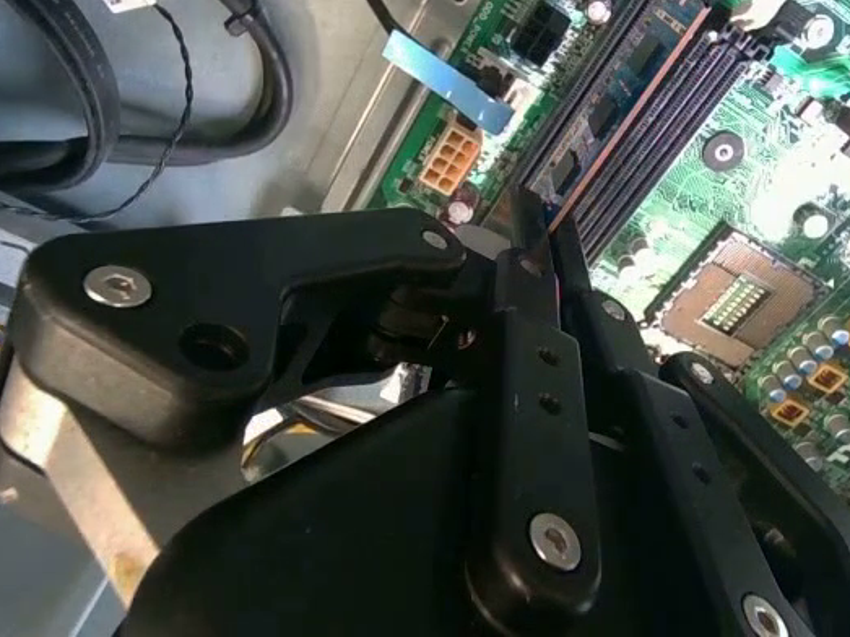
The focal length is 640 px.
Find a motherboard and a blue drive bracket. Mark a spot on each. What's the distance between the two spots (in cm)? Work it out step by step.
Motherboard: pixel (758, 60), depth ≈ 16.1 cm
Blue drive bracket: pixel (403, 52), depth ≈ 15.7 cm
Offset across the image ≈ 8.8 cm
Depth offset = 16.1 − 15.7 = 0.4 cm
Total distance = √(offset across the image² + depth offset²) = √(8.8² + 0.4²) = 8.8 cm
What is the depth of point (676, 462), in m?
0.08
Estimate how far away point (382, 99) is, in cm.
18.9
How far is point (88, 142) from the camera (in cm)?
16.6
